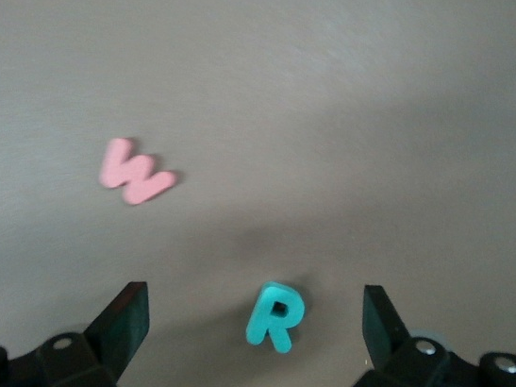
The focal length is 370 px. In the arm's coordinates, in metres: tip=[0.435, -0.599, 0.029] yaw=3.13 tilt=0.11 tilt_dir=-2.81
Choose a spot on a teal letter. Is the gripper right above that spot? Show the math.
Teal letter: at (279, 309)
Spot straight below the gripper: (253, 274)
Offset right in the image ≈ 0.013 m
Offset up in the image ≈ -0.020 m
Image right, in the arm's axes = (cos(yaw), sin(yaw)) = (cos(3.13), sin(3.13)) = (-1.000, 0.012)
Image up, in the arm's axes = (-sin(yaw), cos(yaw)) = (-0.012, -1.000)
Move = offset right * image right + offset up * image up = 0.013 * (-1.000, 0.012) + (-0.020) * (-0.012, -1.000) = (-0.013, 0.020) m
Goal = tip + move = (0.435, -0.599) + (-0.013, 0.020) = (0.422, -0.579) m
Length of the move = sqrt((-0.013)^2 + 0.020^2) = 0.024 m
Lined up (within 0.02 m)? 0.024 >= 0.02, so no
